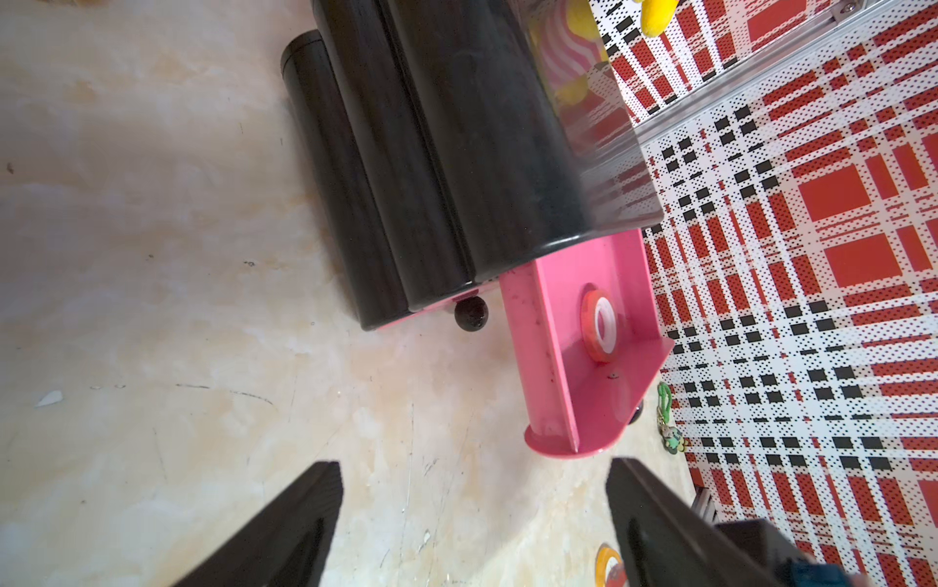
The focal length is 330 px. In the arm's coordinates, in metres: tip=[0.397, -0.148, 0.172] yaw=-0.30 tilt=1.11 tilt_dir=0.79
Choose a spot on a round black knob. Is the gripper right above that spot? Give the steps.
Round black knob: at (470, 308)
Where the gripper would land: (293, 468)
Offset right in the image ~ 0.108 m
Offset up in the image ~ 0.115 m
Image right, in the arm's axes = (cos(yaw), sin(yaw)) = (cos(-0.30), sin(-0.30)) = (0.955, -0.296)
Image up, in the arm's axes = (-sin(yaw), cos(yaw)) = (0.296, 0.955)
Move = offset right * image right + offset up * image up = 0.108 * (0.955, -0.296) + 0.115 * (0.296, 0.955) = (0.137, 0.078) m
New position = tip + move = (0.397, -0.148) + (0.137, 0.078) = (0.534, -0.070) m
Length of the move = sqrt(0.137**2 + 0.078**2) = 0.158 m
Lined up (within 0.02 m)? 0.158 >= 0.02, so no
